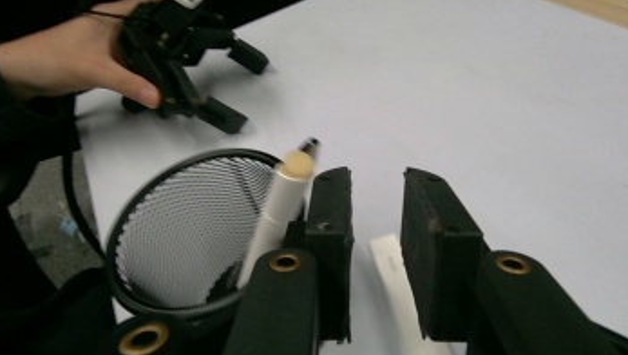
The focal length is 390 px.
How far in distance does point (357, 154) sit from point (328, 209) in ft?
0.783

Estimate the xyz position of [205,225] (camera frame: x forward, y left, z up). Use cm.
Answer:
(23.1, 6.2, -2.8)

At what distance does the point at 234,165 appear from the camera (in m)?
0.207

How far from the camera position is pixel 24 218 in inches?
52.18

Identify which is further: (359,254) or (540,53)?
(540,53)

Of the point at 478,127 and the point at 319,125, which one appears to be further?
the point at 319,125

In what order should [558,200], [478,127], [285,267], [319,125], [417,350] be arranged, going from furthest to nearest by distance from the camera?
1. [319,125]
2. [478,127]
3. [558,200]
4. [417,350]
5. [285,267]

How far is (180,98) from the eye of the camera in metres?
0.334

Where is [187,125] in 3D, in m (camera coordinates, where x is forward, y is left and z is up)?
(0.392, 0.123, 0.051)

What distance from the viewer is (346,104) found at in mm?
364

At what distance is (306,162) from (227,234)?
0.418ft

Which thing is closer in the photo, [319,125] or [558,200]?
[558,200]

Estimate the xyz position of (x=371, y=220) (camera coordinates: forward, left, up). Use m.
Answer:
(0.275, -0.041, -0.030)

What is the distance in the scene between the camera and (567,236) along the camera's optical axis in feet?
0.780

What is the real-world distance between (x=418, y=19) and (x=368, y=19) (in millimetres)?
60

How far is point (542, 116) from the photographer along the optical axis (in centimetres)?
30.6

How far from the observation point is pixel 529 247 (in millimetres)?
238

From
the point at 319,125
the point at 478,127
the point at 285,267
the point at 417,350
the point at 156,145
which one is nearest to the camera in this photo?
the point at 285,267

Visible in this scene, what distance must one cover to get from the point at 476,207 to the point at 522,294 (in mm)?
219

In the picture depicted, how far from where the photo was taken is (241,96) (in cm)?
40.7

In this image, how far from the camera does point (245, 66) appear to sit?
420 millimetres

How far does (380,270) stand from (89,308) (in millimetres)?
303

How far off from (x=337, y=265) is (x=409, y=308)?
0.490ft
